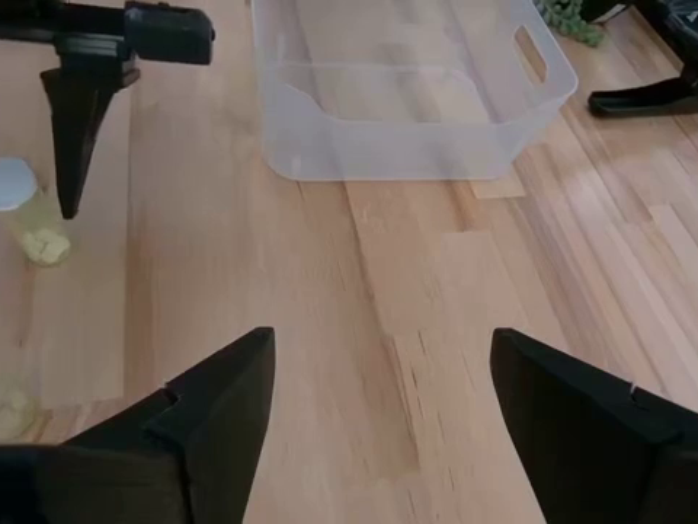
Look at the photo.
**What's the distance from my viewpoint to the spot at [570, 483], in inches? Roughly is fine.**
Roughly 3 inches

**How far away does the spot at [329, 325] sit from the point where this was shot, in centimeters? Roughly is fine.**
Roughly 27 centimeters

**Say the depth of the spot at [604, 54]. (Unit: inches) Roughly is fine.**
Roughly 19 inches

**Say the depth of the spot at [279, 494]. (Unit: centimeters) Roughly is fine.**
Roughly 22 centimeters

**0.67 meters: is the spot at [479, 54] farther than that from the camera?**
No

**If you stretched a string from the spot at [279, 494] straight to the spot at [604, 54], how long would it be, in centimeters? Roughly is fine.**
Roughly 49 centimeters

